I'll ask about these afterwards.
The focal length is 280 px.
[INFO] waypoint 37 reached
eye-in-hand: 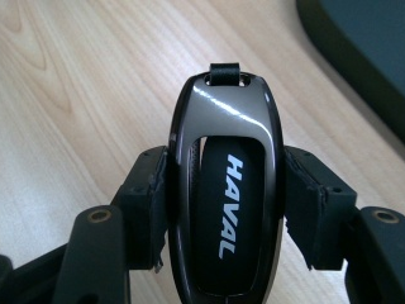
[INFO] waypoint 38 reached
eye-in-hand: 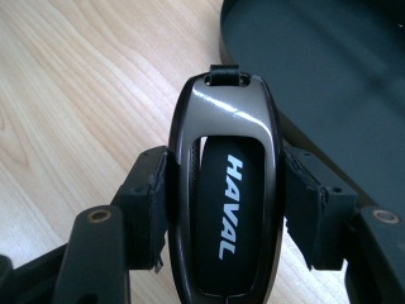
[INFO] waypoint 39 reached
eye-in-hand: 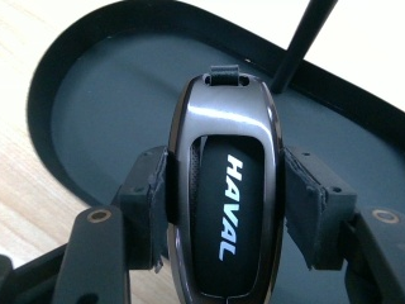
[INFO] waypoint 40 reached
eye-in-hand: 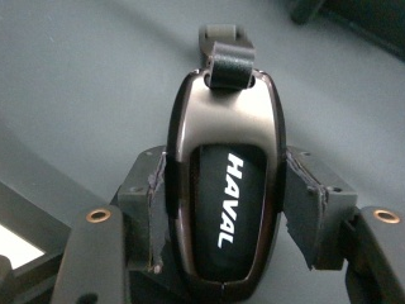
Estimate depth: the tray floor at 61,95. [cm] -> 12.7
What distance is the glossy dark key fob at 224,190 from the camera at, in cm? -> 8.4
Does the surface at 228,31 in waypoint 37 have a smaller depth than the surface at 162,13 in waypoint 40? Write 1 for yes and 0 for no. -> 0
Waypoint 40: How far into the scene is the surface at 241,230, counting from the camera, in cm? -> 8.5
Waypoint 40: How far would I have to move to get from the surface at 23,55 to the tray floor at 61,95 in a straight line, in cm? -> 2.8
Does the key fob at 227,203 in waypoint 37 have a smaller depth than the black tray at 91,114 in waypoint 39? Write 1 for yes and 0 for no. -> 1
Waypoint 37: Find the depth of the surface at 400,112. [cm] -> 16.5
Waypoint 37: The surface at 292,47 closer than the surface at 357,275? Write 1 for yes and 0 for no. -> 0
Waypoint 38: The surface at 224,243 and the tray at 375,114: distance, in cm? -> 20.0
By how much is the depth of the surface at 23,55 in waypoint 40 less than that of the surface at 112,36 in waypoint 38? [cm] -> 11.6
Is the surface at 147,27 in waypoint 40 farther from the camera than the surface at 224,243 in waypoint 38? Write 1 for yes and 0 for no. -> 1
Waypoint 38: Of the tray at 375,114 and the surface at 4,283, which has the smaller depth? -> surface at 4,283
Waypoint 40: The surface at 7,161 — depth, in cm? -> 12.2
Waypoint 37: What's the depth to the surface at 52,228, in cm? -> 17.4
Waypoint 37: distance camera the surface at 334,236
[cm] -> 6.9
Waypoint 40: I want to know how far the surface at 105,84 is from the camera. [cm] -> 12.8
